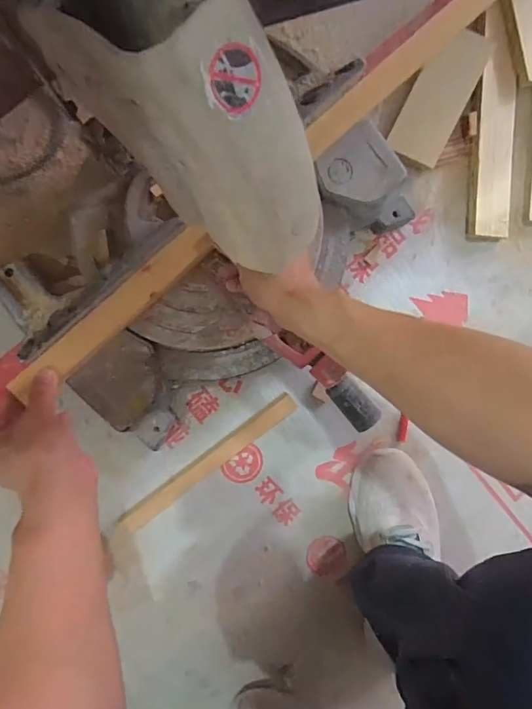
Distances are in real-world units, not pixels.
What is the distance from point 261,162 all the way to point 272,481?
47.1 centimetres

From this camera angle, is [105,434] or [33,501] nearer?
[33,501]

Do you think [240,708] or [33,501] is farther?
[240,708]

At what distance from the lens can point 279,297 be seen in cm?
40.0

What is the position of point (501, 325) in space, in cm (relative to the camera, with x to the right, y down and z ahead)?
(31.4, -3.8, 60.4)

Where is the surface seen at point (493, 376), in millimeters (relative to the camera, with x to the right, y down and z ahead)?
(132, 13, 264)

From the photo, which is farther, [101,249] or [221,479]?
[221,479]

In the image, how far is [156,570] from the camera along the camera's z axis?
22.59 inches

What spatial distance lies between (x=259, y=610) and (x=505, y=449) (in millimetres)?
445

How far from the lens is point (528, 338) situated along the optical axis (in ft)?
1.984

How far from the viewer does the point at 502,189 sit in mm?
572

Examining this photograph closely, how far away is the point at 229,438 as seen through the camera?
574 millimetres

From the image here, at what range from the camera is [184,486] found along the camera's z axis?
570 mm

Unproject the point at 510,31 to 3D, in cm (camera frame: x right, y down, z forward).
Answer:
(29.0, -38.4, 53.9)

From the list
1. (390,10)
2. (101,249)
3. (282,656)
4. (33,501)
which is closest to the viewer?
(33,501)

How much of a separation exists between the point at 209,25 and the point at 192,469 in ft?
1.647

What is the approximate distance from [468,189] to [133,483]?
22.04 inches

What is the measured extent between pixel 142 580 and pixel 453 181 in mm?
642

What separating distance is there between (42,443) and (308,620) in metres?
0.473

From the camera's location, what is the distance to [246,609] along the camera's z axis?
1.929 feet

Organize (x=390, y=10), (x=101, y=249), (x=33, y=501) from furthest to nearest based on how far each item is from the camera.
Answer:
(x=390, y=10)
(x=101, y=249)
(x=33, y=501)

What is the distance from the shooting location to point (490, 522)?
1.945 feet

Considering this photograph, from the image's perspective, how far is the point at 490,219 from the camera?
566 mm
